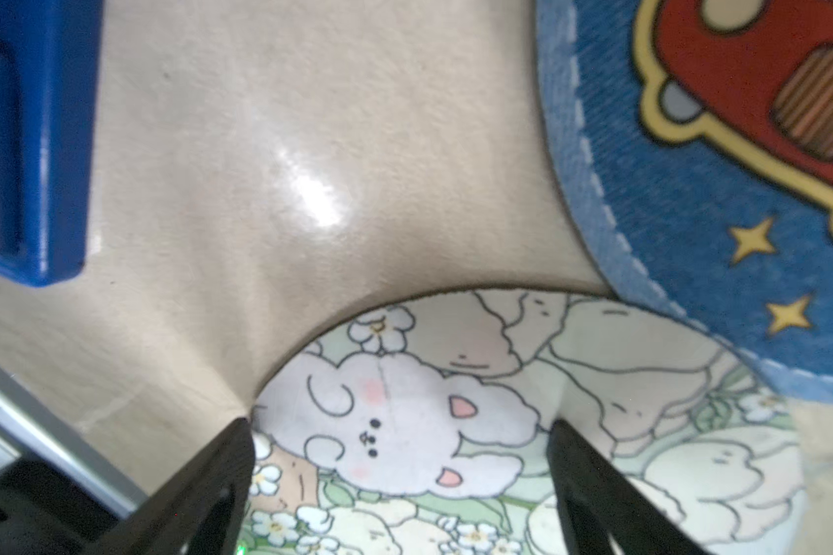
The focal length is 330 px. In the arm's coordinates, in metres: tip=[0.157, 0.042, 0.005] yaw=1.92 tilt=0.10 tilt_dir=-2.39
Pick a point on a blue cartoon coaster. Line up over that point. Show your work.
Blue cartoon coaster: pixel (719, 75)
Where the gripper would land: (415, 439)
Offset right in the picture: about 0.051 m
Offset up in the picture: about 0.087 m
Picture right, in the arm's axes = (cos(yaw), sin(yaw)) = (cos(1.92), sin(1.92)) = (-0.342, 0.940)
Picture up, in the arm's axes = (-sin(yaw), cos(yaw)) = (-0.940, -0.342)
Move = offset right * picture right + offset up * picture up = 0.051 * (-0.342, 0.940) + 0.087 * (-0.940, -0.342) = (-0.099, 0.018) m
Target = tip + move = (0.157, 0.042) + (-0.099, 0.018) = (0.058, 0.060) m
Distance to move = sqrt((-0.099)^2 + 0.018^2) = 0.101 m
Already lined up (within 0.02 m)? 0.101 >= 0.02, so no
